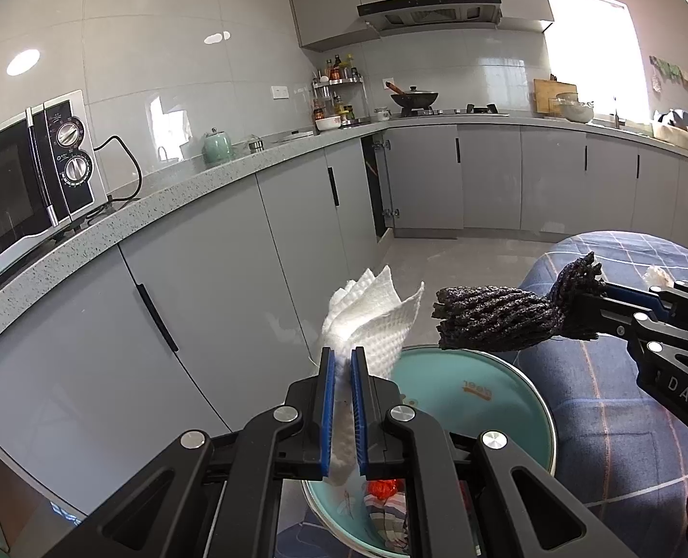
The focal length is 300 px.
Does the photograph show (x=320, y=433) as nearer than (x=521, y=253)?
Yes

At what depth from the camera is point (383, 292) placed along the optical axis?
0.493ft

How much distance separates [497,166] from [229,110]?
59.52 inches

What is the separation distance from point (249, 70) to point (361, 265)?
1272 mm

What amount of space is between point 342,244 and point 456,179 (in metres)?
0.944

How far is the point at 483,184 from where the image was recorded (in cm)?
160.3

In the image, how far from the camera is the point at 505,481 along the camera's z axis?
0.047 m

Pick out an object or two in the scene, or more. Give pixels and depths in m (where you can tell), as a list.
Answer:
- teal trash bin (509, 401): 0.251 m
- white paper towel (369, 314): 0.143 m
- net (495, 316)
- microwave (16, 193)

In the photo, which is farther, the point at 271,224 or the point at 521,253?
the point at 521,253

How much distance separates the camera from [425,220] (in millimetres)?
1867

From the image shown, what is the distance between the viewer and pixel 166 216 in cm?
46.9

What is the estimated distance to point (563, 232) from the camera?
152.2 cm

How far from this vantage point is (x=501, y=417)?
265mm

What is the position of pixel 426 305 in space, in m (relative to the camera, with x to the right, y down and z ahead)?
(0.382, 0.119, 1.339)

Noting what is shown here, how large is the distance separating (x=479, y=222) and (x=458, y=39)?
1.418 metres

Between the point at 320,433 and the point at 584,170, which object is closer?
the point at 320,433

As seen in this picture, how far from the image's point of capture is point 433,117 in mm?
1499

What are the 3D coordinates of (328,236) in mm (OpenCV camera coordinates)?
(-55, -153, 1082)
